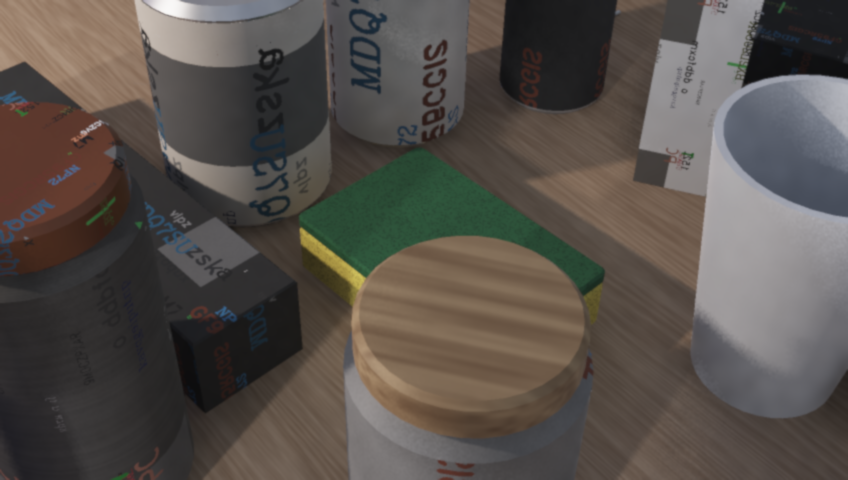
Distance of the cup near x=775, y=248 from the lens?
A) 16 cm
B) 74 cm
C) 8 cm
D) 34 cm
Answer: D
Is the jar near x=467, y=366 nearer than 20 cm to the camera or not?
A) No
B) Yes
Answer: A
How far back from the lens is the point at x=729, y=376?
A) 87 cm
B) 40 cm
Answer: B
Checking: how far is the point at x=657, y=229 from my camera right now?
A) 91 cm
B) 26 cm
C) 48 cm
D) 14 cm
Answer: C
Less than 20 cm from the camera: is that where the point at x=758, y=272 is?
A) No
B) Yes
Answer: A
